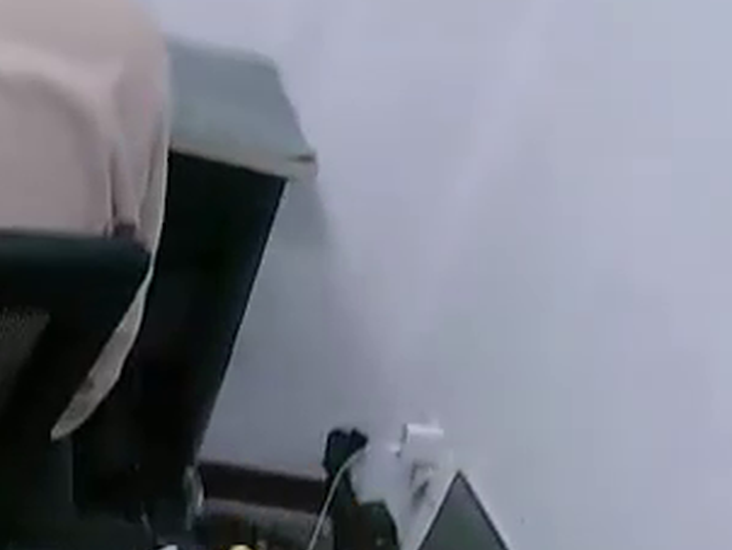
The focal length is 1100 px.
Nearer to camera: the surface at <241, 451>, or the surface at <694, 463>?
[a] the surface at <241, 451>
[b] the surface at <694, 463>
[b]
Nearer to camera: the surface at <243, 427>, or the surface at <696, 517>?
[a] the surface at <243, 427>
[b] the surface at <696, 517>
[b]
Nearer to camera: the surface at <311, 325>, or the surface at <660, 439>?
[a] the surface at <660, 439>
[b] the surface at <311, 325>
[a]
At what distance from the camera does the surface at <357, 388> appear?
[a] 4.3 meters
[b] 2.0 meters
[b]
How far is the surface at <696, 517> away from the surface at <243, 427>?
[a] 1.6 meters
[b] 1.0 meters
[c] 0.7 meters
[d] 0.4 meters
[b]
Report the point-to-point distance between the surface at <241, 451> and the surface at <311, 325>.
[a] 0.2 meters
[b] 0.7 meters
[c] 0.5 meters
[d] 0.3 meters
[d]
